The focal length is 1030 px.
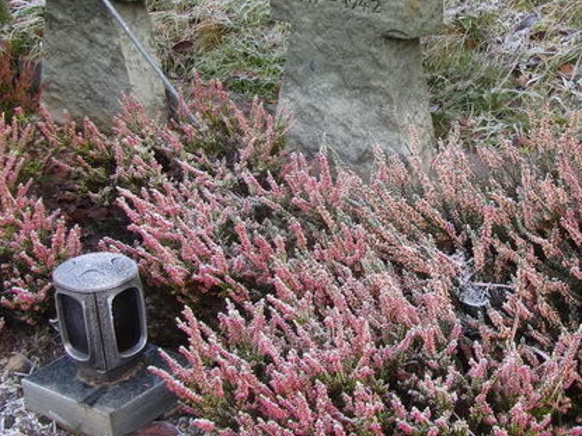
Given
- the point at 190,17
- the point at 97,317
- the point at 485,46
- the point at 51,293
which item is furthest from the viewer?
the point at 190,17

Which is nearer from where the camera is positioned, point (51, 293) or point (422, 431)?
point (422, 431)

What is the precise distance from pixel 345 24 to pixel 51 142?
4.71 ft

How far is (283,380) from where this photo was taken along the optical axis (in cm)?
265

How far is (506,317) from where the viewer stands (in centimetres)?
299

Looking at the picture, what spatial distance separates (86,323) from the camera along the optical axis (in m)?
3.26

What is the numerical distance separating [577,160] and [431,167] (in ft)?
2.97

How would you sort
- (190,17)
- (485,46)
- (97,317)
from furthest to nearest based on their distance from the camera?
(190,17), (485,46), (97,317)

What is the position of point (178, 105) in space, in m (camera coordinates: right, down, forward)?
(-0.54, -0.55, 5.14)

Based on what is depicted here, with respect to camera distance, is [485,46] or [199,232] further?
[485,46]

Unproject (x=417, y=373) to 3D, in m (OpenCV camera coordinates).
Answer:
(0.35, 0.43, 2.84)

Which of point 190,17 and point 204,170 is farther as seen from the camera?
point 190,17

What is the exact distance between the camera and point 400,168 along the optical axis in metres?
3.68

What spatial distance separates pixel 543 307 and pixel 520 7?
256 centimetres

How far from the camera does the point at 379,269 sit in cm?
315

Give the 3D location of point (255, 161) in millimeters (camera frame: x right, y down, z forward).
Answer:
(-139, -231, 4284)

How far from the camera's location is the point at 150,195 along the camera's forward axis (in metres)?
4.34

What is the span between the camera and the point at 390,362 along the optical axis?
9.12 feet

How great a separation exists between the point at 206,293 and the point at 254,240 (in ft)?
0.97

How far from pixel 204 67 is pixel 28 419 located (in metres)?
2.60

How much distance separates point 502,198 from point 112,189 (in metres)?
1.95

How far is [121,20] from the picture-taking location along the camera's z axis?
479 cm

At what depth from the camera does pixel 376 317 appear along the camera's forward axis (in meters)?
2.90
